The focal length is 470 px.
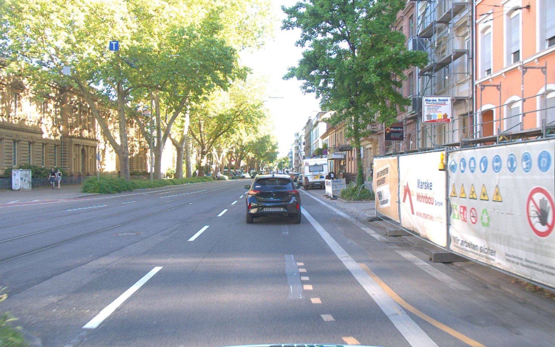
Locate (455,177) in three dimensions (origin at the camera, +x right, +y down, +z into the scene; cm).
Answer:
(313, 11, 842)

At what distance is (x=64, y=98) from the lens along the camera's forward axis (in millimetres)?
51302

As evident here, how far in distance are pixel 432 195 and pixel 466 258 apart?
1.46m

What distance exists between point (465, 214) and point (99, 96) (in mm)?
49191

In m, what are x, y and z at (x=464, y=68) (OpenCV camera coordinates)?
(8.82, -4.72, 22.59)

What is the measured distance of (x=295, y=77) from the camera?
84.2ft

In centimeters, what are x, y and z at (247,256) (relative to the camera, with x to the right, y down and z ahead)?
(-66, 153, 878)

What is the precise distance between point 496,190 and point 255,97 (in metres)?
67.5

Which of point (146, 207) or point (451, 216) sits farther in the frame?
point (146, 207)

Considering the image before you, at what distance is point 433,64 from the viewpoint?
23673mm

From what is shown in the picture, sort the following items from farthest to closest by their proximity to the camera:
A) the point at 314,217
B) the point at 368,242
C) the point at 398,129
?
the point at 398,129 > the point at 314,217 > the point at 368,242

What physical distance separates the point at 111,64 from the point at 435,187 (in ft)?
104

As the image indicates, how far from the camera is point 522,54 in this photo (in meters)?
16.9

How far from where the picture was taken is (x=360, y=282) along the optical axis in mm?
6708

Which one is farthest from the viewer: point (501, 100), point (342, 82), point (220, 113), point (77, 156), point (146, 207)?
point (220, 113)

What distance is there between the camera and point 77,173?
5381 centimetres

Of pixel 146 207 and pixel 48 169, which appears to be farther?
pixel 48 169

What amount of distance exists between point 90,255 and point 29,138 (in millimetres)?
41731

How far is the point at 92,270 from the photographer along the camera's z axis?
7.39 m

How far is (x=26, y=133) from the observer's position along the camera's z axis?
1738 inches

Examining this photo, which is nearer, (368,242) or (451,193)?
(451,193)

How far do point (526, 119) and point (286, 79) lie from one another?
44.3 feet

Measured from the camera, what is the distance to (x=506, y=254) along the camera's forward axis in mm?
6808
